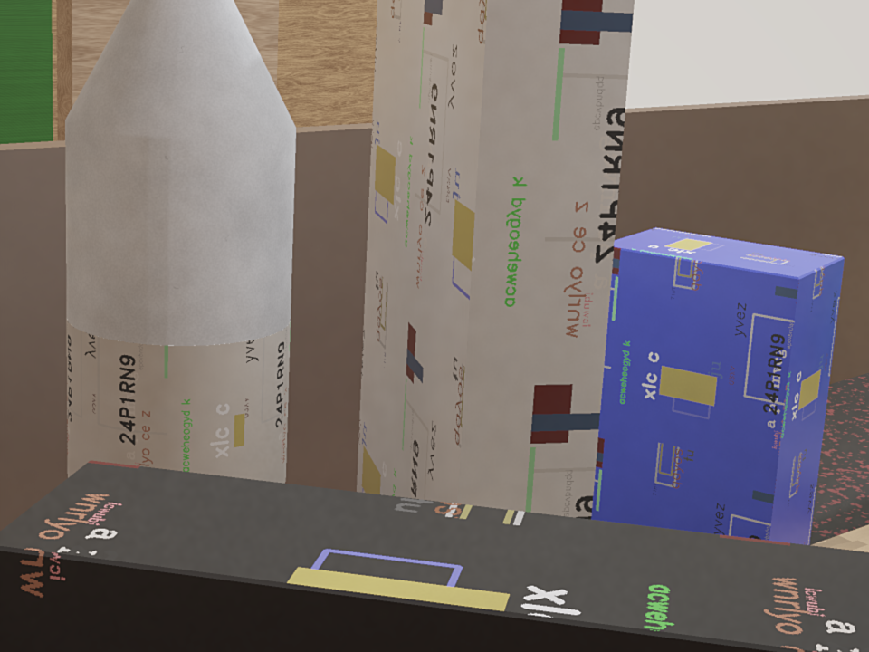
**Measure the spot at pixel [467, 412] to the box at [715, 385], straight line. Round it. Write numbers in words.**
Six inches

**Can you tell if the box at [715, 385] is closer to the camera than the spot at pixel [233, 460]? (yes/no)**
No

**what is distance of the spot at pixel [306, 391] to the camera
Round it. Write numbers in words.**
Thirty-seven inches

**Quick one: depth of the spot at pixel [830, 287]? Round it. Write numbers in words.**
Twenty-seven inches

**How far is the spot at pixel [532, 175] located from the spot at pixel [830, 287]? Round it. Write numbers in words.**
Eight inches

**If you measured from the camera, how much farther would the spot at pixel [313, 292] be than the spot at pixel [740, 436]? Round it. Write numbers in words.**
Ten inches

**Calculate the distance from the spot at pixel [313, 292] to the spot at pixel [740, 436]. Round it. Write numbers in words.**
Thirteen inches

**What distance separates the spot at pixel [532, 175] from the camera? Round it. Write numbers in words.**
Twenty-two inches

